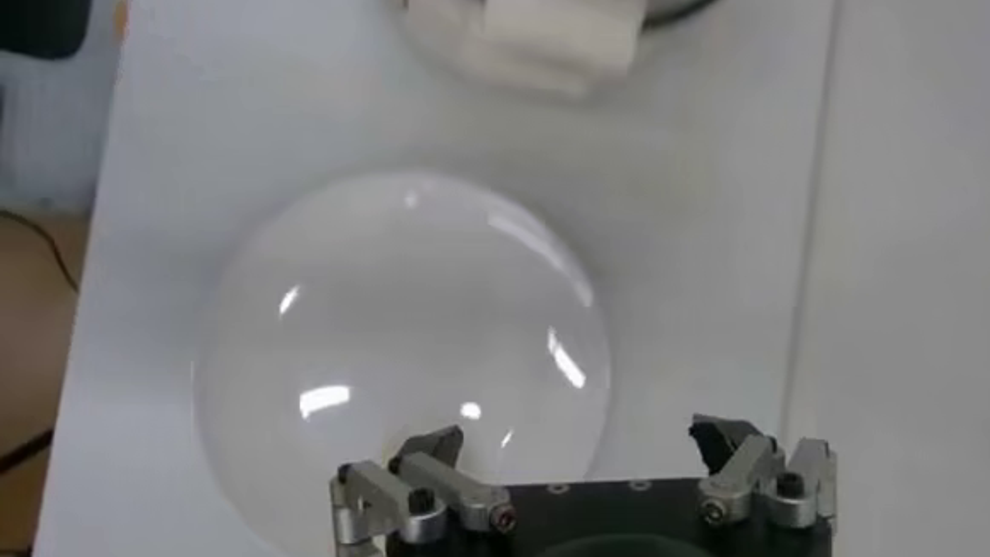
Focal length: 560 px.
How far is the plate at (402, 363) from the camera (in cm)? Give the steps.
Real span ≈ 30.9 cm
Edges: (202, 408), (591, 289)
Apparent span = √((591 − 202)² + (408 − 289)²) = 407 px
Distance from the camera = focal length × real span / apparent span = 560 × 30.9 / 407 = 42.5 cm
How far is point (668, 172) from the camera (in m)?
0.523
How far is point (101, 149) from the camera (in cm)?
80.7
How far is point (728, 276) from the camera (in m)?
0.542
